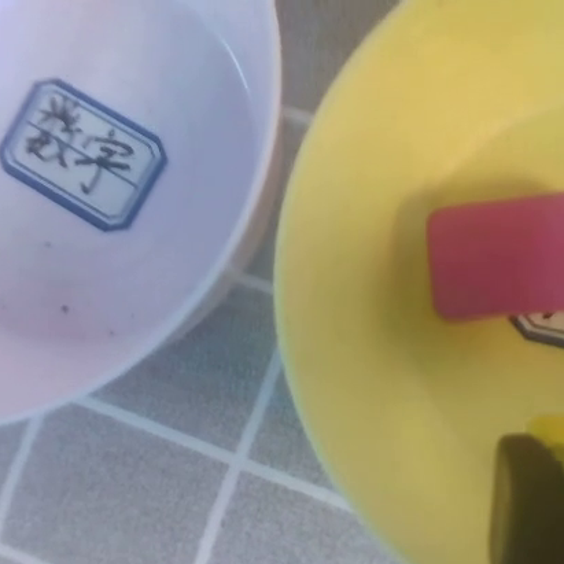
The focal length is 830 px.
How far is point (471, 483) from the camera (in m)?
0.168
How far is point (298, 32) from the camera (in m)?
0.190
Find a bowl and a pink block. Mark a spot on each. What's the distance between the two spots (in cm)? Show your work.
Bowl: at (373, 412), depth ≈ 15.8 cm
Pink block: at (513, 254), depth ≈ 16.5 cm
Offset in the image plane ≈ 4.2 cm
Depth offset = 16.5 − 15.8 = 0.7 cm
Total distance = √(offset in the image plane² + depth offset²) = √(4.2² + 0.7²) = 4.3 cm
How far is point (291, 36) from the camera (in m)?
0.190
